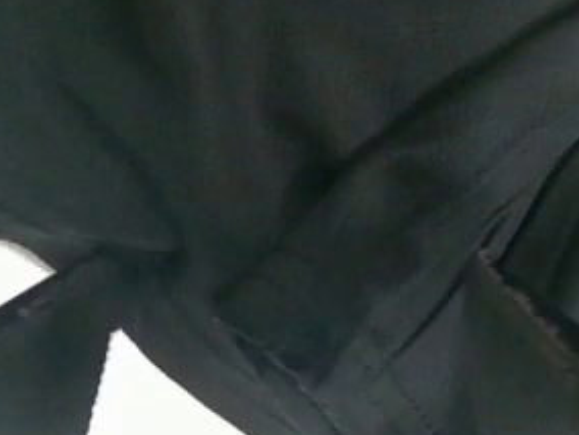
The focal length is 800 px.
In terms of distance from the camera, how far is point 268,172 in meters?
0.151

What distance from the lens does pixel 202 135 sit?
0.477 feet

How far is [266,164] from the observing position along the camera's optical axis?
150mm

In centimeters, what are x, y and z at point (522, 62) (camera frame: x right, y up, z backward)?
(4.3, 2.8, -14.3)

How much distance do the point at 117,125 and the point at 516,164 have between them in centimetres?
7.5

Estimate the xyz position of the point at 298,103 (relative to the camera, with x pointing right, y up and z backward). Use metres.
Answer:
(0.002, 0.021, -0.144)

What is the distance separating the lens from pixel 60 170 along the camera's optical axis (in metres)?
0.145

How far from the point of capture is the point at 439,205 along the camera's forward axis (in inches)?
6.05

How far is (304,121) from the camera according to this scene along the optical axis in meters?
0.147

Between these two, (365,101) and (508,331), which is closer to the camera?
(508,331)

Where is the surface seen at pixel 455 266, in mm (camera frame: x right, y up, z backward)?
(34, -10, -162)

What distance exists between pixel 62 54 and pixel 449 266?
0.084 meters

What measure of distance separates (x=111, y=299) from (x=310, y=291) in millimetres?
39

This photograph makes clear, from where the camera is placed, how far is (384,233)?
0.157m

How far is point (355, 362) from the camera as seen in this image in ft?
0.545

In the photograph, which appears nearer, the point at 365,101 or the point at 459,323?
the point at 365,101

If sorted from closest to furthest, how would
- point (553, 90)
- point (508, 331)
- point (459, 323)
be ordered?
point (508, 331)
point (553, 90)
point (459, 323)

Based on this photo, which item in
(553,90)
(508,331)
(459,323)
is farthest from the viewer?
(459,323)

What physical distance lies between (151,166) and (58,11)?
3.2 centimetres

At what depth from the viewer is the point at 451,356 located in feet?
0.567

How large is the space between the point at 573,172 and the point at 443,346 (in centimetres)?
4.6
